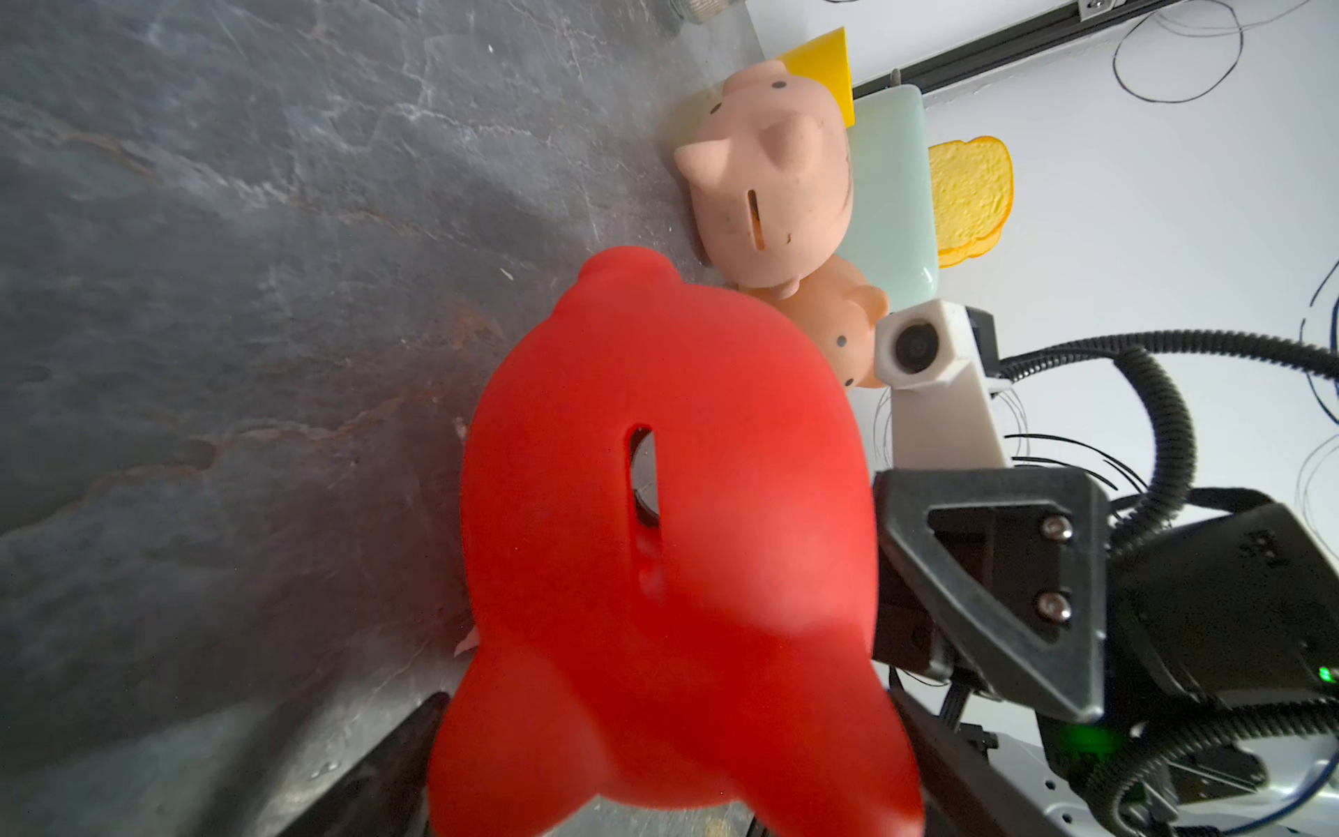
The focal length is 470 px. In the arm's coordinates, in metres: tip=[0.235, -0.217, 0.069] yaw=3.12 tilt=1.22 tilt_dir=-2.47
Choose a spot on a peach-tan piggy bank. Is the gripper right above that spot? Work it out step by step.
Peach-tan piggy bank: pixel (764, 167)
Where the gripper would land: (443, 650)
Gap right in the image ≈ 0.140 m
Gap up in the image ≈ 0.207 m
Image right, in the arm's axes = (cos(yaw), sin(yaw)) = (cos(3.12), sin(3.12)) = (-1.000, 0.022)
Image up, in the arm's axes = (-sin(yaw), cos(yaw)) = (-0.022, -1.000)
Move = gap right * image right + gap up * image up = 0.140 * (-1.000, 0.022) + 0.207 * (-0.022, -1.000) = (-0.145, -0.204) m
Goal = tip + move = (0.235, -0.217) + (-0.145, -0.204) = (0.090, -0.421) m
Length of the move = sqrt((-0.145)^2 + (-0.204)^2) = 0.250 m
Lined up (within 0.02 m)? 0.250 >= 0.02, so no
